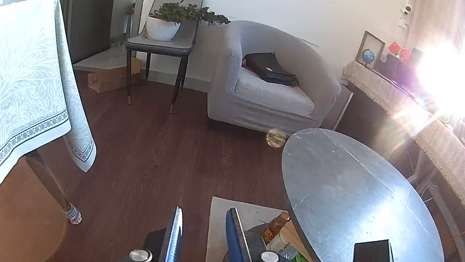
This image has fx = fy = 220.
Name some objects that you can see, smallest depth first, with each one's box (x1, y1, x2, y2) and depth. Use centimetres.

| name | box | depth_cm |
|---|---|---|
| brown bottle | [263, 212, 290, 245] | 61.7 |
| gray chair | [208, 21, 341, 135] | 110.6 |
| potted green plant | [146, 1, 230, 41] | 113.8 |
| small blue globe | [362, 49, 375, 64] | 126.1 |
| black bag | [243, 53, 299, 87] | 126.6 |
| cardboard box | [88, 58, 142, 93] | 145.0 |

